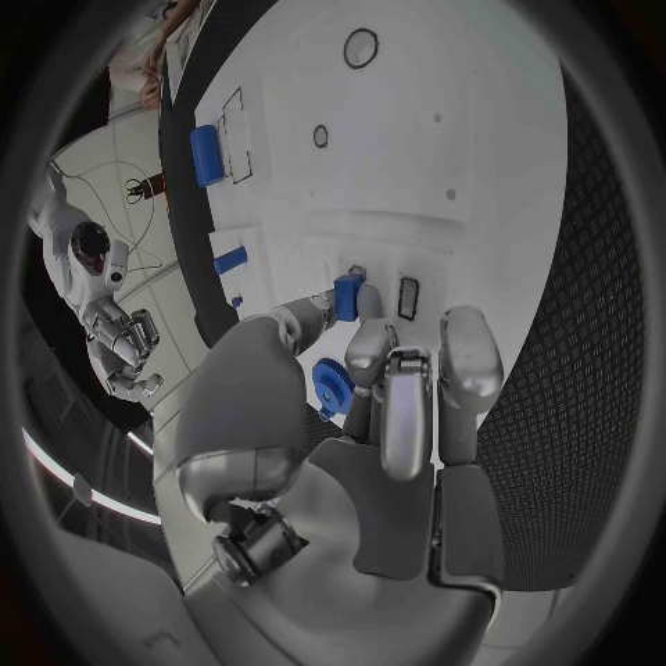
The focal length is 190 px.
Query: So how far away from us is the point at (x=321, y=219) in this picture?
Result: 14 cm
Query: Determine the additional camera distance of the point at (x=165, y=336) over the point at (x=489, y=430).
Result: 103 cm
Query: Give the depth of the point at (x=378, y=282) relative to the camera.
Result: 13 cm
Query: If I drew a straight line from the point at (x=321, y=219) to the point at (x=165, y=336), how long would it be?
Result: 170 cm
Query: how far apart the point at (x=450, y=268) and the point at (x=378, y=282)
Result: 5 cm
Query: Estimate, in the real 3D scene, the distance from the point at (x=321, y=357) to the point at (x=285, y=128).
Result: 19 cm
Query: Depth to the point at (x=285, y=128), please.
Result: 12 cm
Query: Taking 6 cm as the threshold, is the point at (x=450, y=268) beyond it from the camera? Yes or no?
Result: yes
